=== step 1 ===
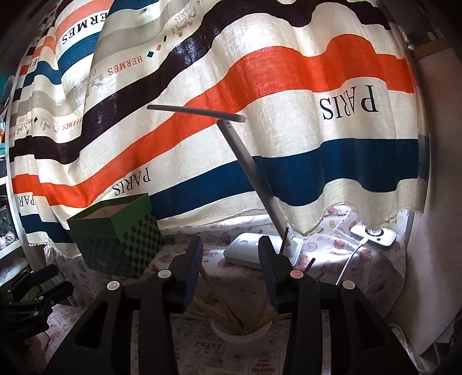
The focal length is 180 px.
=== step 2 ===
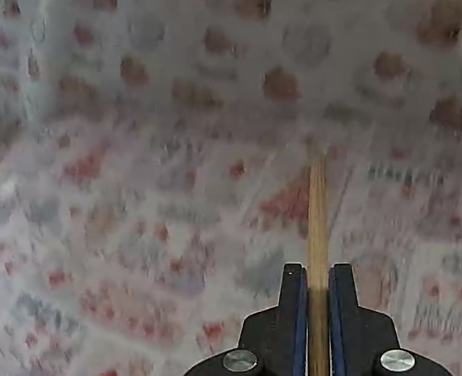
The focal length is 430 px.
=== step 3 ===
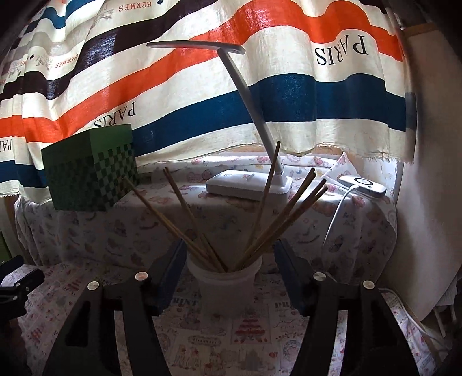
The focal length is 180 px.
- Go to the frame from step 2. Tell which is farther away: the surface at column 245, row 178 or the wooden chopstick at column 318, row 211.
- The surface at column 245, row 178.
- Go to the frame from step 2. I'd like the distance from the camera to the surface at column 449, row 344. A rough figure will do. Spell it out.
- Seventeen centimetres.
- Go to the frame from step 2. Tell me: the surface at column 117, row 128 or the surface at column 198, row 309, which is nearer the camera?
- The surface at column 198, row 309.
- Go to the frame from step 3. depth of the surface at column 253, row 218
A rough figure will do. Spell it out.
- Twenty-five centimetres.
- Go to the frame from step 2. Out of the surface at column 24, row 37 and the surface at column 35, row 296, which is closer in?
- The surface at column 35, row 296.
